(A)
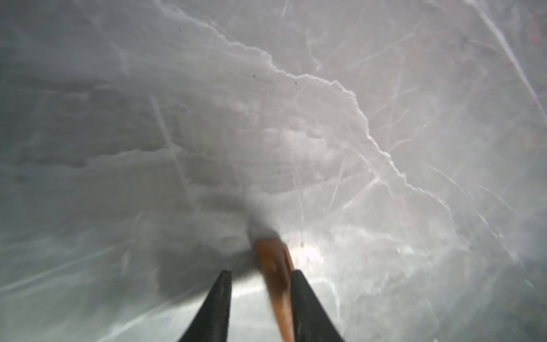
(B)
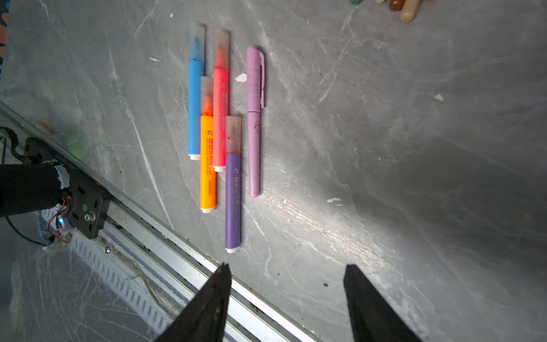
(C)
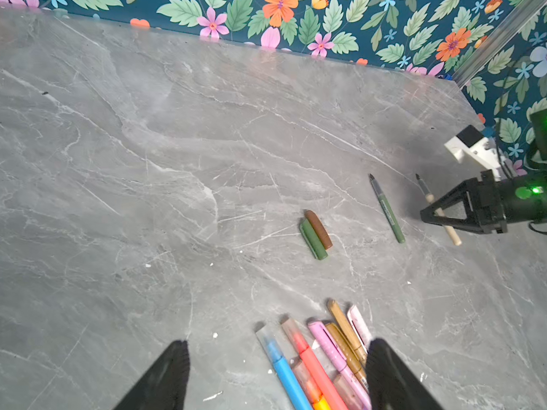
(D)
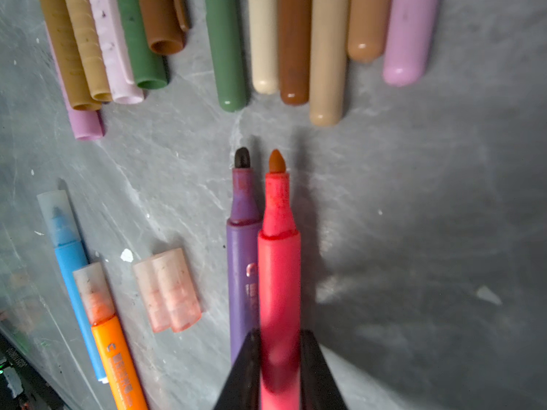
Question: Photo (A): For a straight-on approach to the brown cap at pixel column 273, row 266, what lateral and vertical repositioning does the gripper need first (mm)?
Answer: 7 millimetres right / 3 millimetres up.

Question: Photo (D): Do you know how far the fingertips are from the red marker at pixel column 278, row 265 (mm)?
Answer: Around 34 millimetres.

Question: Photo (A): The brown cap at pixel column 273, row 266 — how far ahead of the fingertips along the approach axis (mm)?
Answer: Around 7 millimetres.

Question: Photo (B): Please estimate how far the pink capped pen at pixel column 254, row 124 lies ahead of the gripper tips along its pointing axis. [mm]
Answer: Around 121 millimetres.

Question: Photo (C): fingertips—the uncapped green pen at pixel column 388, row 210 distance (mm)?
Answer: Around 414 millimetres.

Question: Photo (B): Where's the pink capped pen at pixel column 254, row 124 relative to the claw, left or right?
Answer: Left.

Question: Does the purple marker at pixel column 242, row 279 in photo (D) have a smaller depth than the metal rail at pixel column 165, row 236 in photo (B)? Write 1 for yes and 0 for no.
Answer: 1

